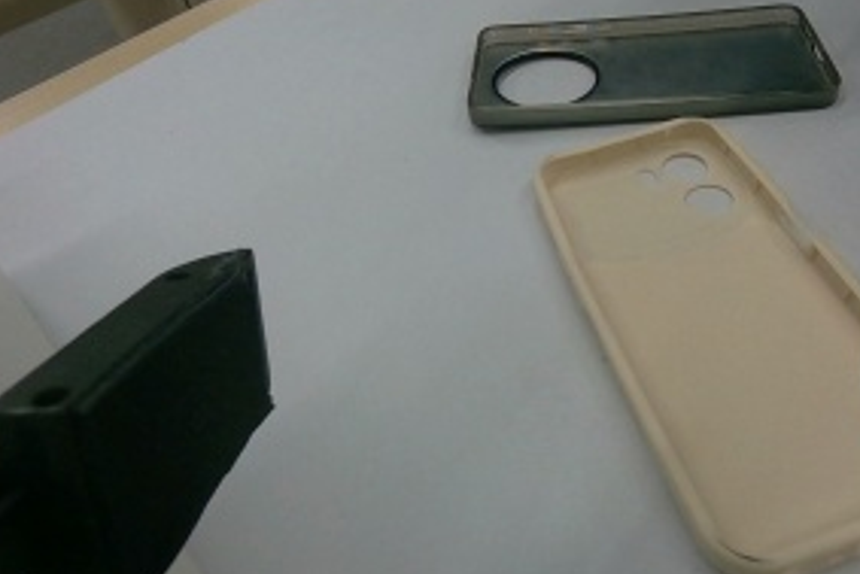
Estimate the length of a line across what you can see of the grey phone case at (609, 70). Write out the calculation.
Real size ≈ 17.0 cm
Edge pixels: (473, 81), (827, 54)
Apparent size = √((827 - 473)² + (81 - 54)²) = 355 px
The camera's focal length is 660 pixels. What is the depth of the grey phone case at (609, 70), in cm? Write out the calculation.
Distance from the camera = focal length · real size / apparent size = 660 · 17.0 / 355 = 31.6 cm
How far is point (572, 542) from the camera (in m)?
0.169
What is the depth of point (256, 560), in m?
0.176
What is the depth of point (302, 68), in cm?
37.4
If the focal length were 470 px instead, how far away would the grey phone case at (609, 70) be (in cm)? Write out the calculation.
Distance from the camera = focal length · real size / apparent size = 470 · 17.0 / 355 = 22.5 cm
